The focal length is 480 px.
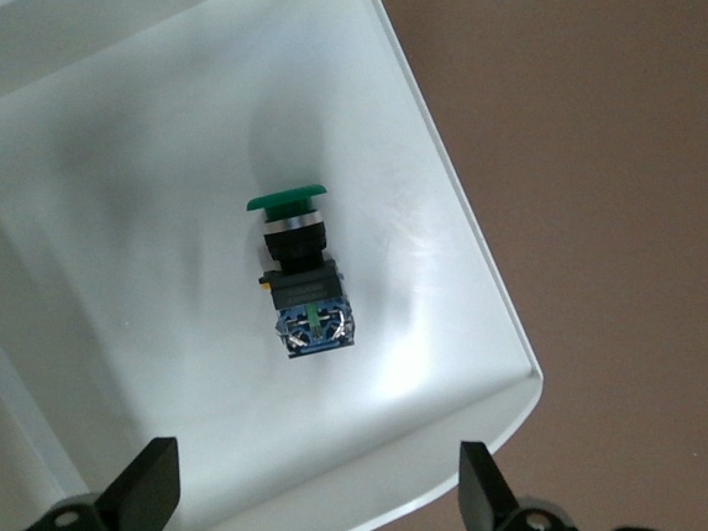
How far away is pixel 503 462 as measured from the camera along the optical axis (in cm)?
34.0

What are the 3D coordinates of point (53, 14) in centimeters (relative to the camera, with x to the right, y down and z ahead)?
(-12.9, -10.8, 20.7)

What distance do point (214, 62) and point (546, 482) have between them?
350mm

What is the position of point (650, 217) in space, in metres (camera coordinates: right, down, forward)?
(0.201, -0.032, 0.322)

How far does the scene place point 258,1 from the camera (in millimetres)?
240

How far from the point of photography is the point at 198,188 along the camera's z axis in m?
0.250

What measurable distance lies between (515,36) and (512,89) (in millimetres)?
33

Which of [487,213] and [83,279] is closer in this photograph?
[83,279]

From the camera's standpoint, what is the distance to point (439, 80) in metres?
0.310

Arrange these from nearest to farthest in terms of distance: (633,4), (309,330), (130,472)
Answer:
(130,472) → (309,330) → (633,4)

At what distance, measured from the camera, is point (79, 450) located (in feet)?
0.854

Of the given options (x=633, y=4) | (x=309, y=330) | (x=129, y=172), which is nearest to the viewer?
(x=309, y=330)

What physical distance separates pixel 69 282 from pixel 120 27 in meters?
0.131

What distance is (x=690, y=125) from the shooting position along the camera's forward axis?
0.316 m

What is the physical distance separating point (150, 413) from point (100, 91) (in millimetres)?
170

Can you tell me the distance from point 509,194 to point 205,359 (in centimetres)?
21.8

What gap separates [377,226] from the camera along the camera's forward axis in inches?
10.10

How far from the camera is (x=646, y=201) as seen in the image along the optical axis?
32.1 centimetres

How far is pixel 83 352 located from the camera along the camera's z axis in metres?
0.255

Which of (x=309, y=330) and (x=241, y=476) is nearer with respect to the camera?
(x=309, y=330)

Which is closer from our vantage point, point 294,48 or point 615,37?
point 294,48

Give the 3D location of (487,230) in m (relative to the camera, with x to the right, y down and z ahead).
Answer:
(0.090, -0.024, 0.323)

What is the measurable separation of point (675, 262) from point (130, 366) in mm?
354
